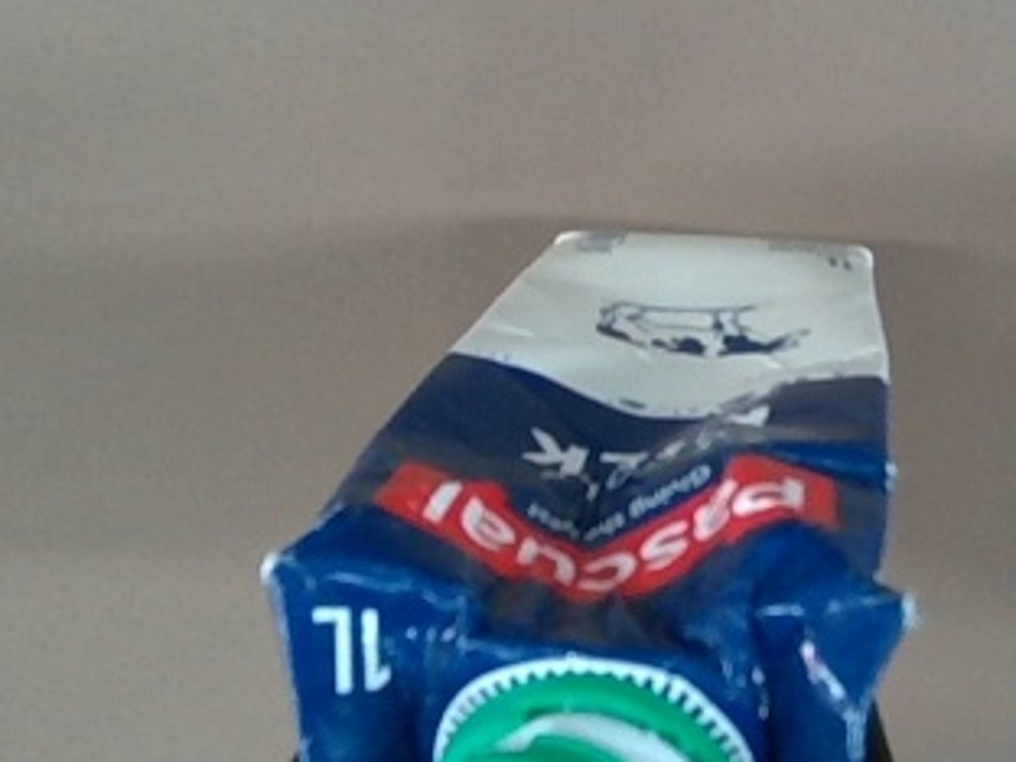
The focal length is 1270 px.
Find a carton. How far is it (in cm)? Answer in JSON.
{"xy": [623, 490], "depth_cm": 13.7}
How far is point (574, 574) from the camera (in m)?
0.119
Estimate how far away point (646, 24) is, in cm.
33.0
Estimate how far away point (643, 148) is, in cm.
34.0
